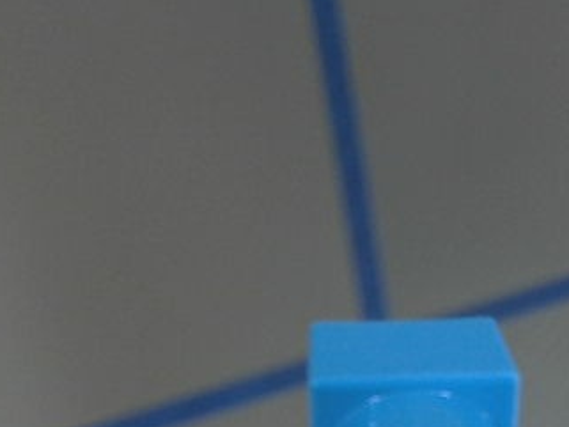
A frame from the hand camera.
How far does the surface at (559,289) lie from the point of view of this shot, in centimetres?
Looks like 33.6 cm.
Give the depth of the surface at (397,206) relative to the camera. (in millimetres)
It's about 313 mm away.
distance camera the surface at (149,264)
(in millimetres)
297 mm or so.
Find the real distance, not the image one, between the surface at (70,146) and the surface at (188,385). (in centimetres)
Roughly 9.7 cm.
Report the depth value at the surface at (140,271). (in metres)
Depth: 0.297 m.
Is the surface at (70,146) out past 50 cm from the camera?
No
